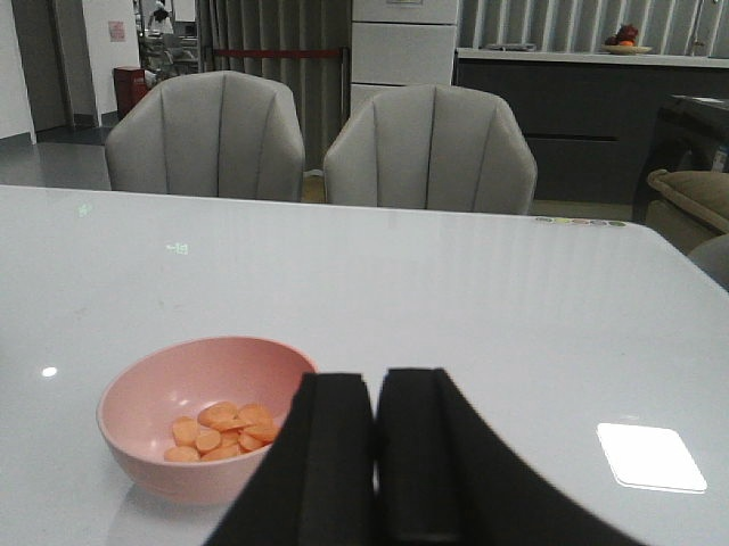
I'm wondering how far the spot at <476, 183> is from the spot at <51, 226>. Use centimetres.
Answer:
Around 81.7 centimetres, point to point.
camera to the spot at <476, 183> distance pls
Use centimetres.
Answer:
Around 122.2 centimetres.
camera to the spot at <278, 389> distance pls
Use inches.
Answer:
It's roughly 16.0 inches from the lens.
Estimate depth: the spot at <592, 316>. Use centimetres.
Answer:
Somewhere near 58.2 centimetres.
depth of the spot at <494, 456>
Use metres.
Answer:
It's about 0.084 metres away.
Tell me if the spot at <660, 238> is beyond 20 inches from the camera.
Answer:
yes
